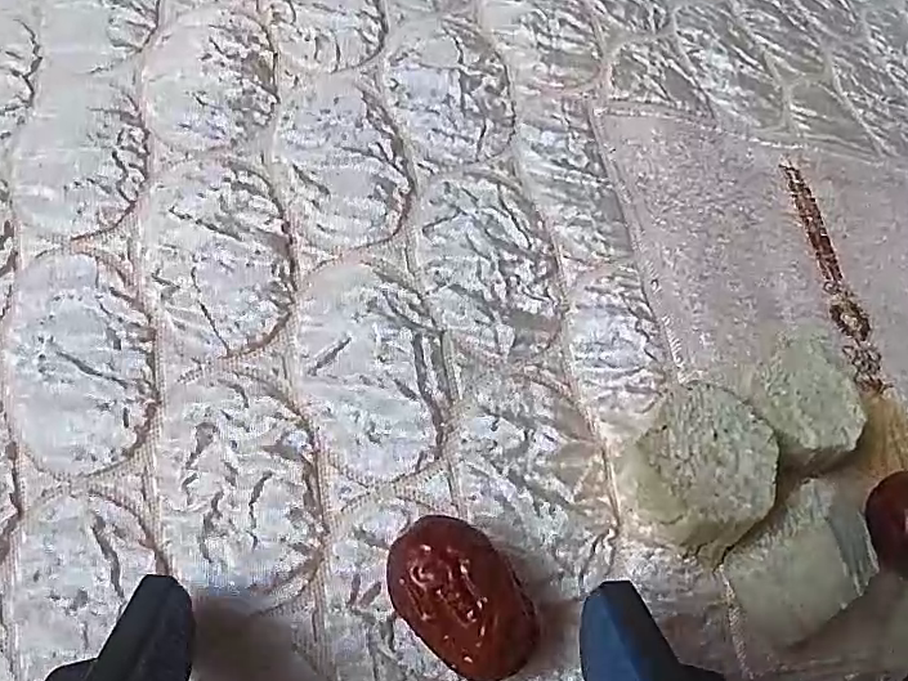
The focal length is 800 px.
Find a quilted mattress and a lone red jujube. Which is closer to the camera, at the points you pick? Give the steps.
Quilted mattress: pixel (86, 237), depth ≈ 14.6 cm
Lone red jujube: pixel (463, 617), depth ≈ 11.8 cm
Compare the depths: 11.8 < 14.6
Answer: lone red jujube
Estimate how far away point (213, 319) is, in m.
0.145
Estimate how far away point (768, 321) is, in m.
0.161
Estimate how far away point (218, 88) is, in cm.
16.2
